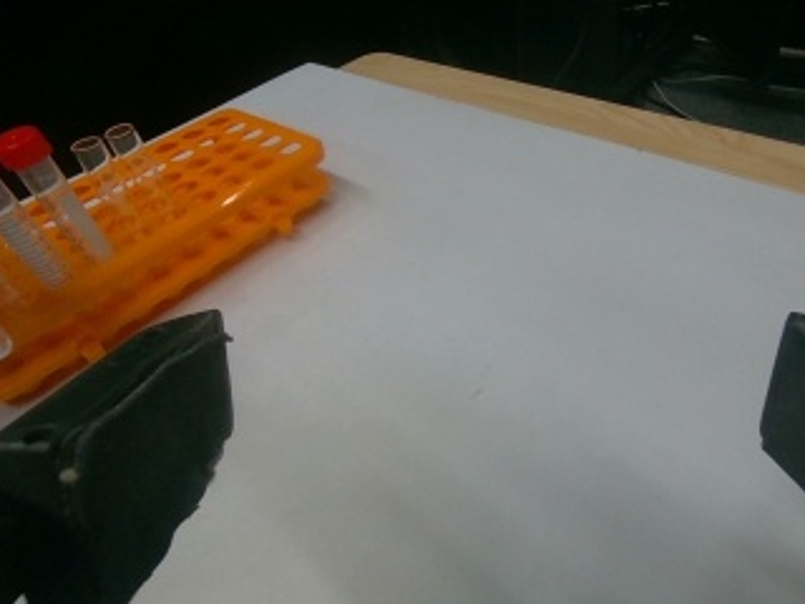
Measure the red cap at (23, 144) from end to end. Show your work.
Actual size ≈ 2.1 cm
Endpoints: (0, 161), (41, 133)
Apparent size = √((41 - 0)² + (161 - 133)²) = 50 px
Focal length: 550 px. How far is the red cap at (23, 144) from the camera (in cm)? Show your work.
Depth = focal length · actual size / apparent size = 550 · 2.1 / 50 = 23.1 cm
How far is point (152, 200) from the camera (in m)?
0.313
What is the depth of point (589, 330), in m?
0.283
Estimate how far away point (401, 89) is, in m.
0.531
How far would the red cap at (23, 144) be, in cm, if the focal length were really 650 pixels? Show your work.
Depth = focal length · actual size / apparent size = 650 · 2.1 / 50 = 27.3 cm
